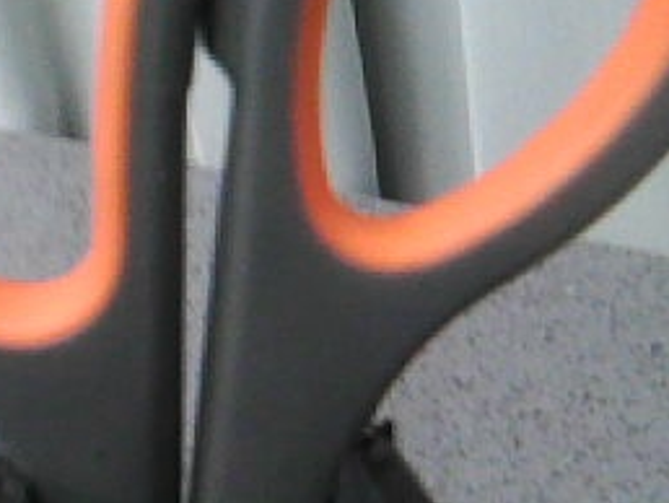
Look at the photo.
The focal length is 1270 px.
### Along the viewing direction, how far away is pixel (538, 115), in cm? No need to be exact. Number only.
41

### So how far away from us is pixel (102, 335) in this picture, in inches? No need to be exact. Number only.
4

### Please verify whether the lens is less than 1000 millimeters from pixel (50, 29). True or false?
True.

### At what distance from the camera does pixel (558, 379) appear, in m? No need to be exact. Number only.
0.37

